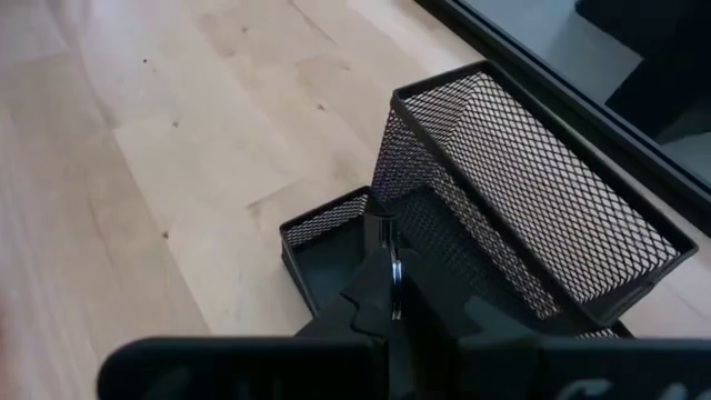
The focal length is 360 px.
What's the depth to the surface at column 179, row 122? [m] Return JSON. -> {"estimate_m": 0.243}
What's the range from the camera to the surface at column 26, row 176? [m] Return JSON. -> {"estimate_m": 0.207}
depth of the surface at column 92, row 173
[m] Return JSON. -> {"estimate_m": 0.214}
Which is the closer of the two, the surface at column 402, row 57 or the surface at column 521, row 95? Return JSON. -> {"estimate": "surface at column 521, row 95"}
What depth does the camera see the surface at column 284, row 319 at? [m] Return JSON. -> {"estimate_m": 0.183}
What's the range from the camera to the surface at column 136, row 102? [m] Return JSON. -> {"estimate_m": 0.247}
